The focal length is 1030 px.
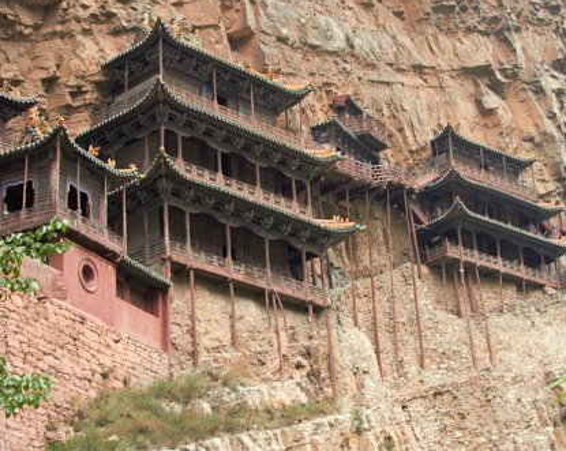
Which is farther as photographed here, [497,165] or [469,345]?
[497,165]

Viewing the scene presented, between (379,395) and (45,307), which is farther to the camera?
(379,395)

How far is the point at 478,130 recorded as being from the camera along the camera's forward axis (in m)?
51.8

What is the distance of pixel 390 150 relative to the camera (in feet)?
158

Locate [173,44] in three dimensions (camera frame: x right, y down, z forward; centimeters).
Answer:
(-389, -647, 3659)

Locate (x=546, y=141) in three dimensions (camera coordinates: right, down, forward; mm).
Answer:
(13411, -4314, 52883)

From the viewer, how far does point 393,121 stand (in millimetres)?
48509

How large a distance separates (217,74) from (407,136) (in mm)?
13066

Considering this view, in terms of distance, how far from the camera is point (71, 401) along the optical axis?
72.6ft

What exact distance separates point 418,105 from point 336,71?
16.3ft

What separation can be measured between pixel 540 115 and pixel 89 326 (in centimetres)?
3505

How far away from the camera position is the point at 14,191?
28823 millimetres

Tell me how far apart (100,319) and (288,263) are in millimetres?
13242

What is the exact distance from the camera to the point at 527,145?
52925 millimetres

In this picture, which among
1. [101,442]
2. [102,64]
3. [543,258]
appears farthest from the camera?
[543,258]

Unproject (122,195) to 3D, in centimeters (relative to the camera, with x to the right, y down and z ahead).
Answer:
(-495, -92, 3164)

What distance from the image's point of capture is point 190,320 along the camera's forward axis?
31.3m

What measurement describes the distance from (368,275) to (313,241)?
5.15 meters

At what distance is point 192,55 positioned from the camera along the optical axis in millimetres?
37301

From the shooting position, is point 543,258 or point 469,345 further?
point 543,258

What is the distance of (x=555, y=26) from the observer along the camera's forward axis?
2217 inches

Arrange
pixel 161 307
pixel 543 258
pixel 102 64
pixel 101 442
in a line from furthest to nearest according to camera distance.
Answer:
1. pixel 543 258
2. pixel 102 64
3. pixel 161 307
4. pixel 101 442

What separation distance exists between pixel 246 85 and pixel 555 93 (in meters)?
22.5
